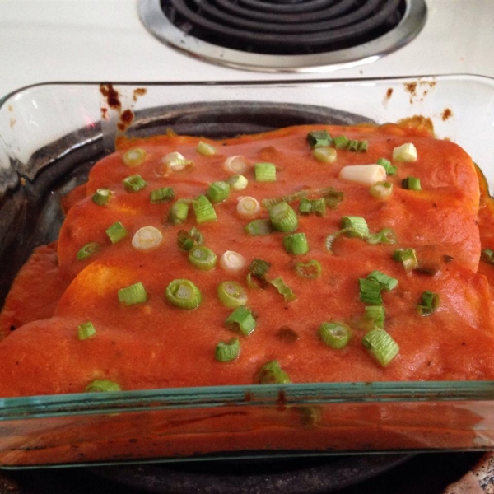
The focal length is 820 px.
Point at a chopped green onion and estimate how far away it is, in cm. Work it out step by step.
Location: (380, 346)
Edges: (369, 331), (392, 359)
Size in the image = sqrt((392 - 369)^2 + (359 - 331)^2) = 36 px
Physical size ≈ 1.3 cm
Distance from the camera = focal length * physical size / size in the image = 820 * 1.3 / 36 = 29.6 cm
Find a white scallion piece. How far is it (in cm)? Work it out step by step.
Location: (363, 174)
Edges: (339, 173), (386, 174)
Size in the image = sqrt((386 - 339)^2 + (174 - 173)^2) = 47 px
Physical size ≈ 2.1 cm
Distance from the camera = focal length * physical size / size in the image = 820 * 2.1 / 47 = 36.6 cm
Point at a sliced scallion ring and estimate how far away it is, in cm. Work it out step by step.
Location: (183, 294)
Edges: (166, 287), (201, 300)
Size in the image = sqrt((201 - 166)^2 + (300 - 287)^2) = 37 px
Physical size ≈ 1.4 cm
Distance from the camera = focal length * physical size / size in the image = 820 * 1.4 / 37 = 31.0 cm
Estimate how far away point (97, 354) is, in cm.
30.1
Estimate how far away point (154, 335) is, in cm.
30.7
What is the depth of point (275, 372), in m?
0.296
